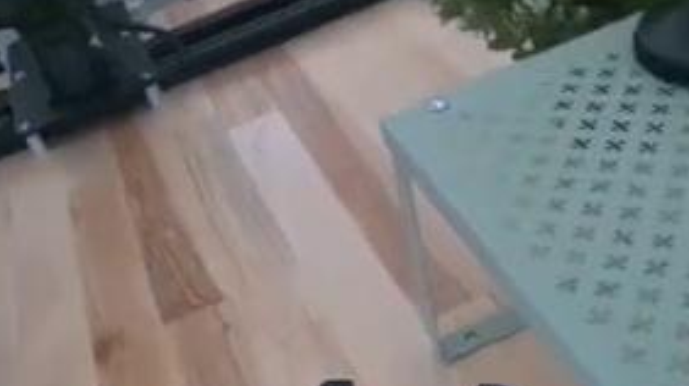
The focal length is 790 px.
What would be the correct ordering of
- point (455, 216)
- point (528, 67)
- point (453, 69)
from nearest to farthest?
point (455, 216), point (528, 67), point (453, 69)

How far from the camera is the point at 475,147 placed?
287 millimetres

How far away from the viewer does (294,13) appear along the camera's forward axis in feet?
2.323

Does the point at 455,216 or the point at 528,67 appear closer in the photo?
the point at 455,216

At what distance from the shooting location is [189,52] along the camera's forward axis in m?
0.695

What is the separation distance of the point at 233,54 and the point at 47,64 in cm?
15.2

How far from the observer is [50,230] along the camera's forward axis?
55.7cm

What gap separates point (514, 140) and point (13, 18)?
478 mm

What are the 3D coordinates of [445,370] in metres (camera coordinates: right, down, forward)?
(0.049, 0.087, 0.380)

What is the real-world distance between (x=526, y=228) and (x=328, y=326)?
198 millimetres

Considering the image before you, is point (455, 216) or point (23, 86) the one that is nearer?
point (455, 216)

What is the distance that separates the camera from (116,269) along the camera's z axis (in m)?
0.506

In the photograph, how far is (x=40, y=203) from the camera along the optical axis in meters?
0.589

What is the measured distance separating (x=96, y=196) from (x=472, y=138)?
1.206ft

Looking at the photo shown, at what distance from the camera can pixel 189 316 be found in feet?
1.490

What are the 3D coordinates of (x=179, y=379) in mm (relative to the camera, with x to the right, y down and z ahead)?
(-89, 100, 417)

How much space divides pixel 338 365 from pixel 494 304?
0.283ft

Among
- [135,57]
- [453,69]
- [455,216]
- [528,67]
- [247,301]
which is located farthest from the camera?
[135,57]

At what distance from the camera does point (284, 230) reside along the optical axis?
0.496 meters

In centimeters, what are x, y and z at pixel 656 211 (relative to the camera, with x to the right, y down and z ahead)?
(9.4, 0.6, 23.9)

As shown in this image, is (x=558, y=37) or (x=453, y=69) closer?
(x=558, y=37)

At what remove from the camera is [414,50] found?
25.16 inches

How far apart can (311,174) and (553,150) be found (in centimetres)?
27.9
